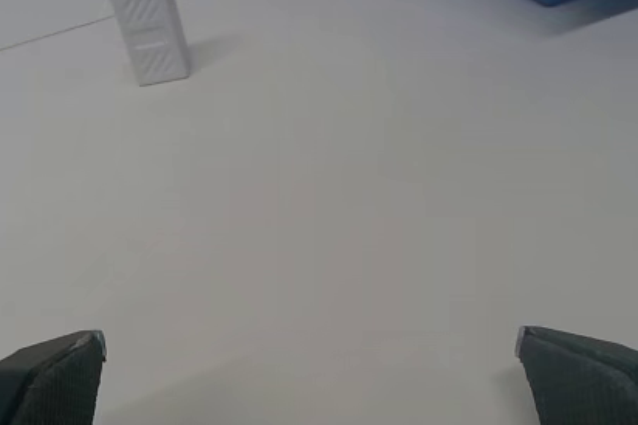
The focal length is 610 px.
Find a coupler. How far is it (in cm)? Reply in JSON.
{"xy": [150, 27], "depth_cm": 21.3}
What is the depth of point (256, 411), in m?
0.115
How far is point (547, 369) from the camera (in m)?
0.090
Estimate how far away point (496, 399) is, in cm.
10.8
